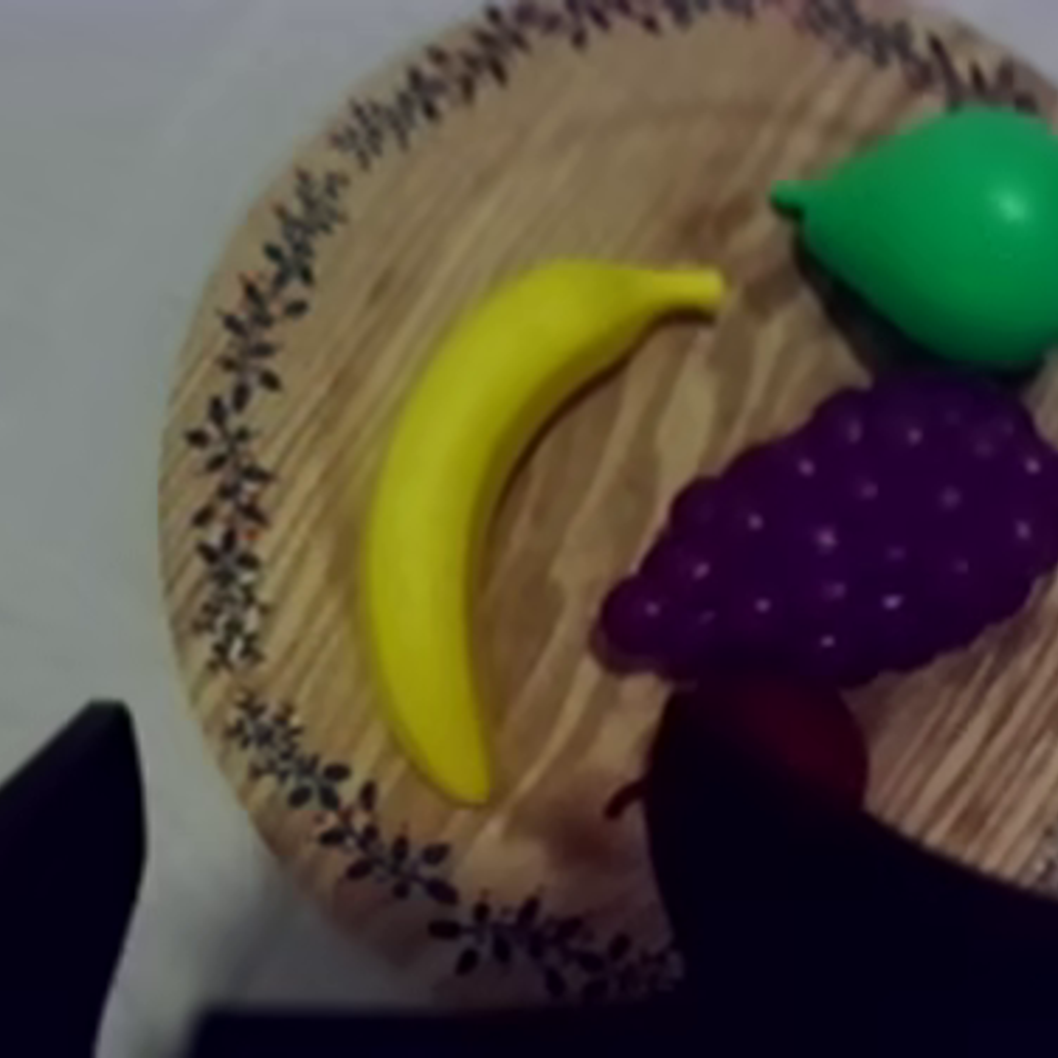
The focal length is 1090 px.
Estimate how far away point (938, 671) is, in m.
0.266
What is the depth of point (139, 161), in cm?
37.1
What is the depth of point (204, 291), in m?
0.336
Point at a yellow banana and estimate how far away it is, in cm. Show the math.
Location: (451, 536)
Opposite edges: (389, 719), (606, 262)
Size in the image = √((606 − 389)² + (719 − 262)²) = 506 px
True size ≈ 13.7 cm
Depth = focal length × true size ÷ size in the image = 1090 × 13.7 ÷ 506 = 29.5 cm
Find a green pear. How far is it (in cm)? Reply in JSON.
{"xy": [972, 223], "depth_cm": 23.0}
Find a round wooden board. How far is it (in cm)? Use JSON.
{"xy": [237, 367], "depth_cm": 32.8}
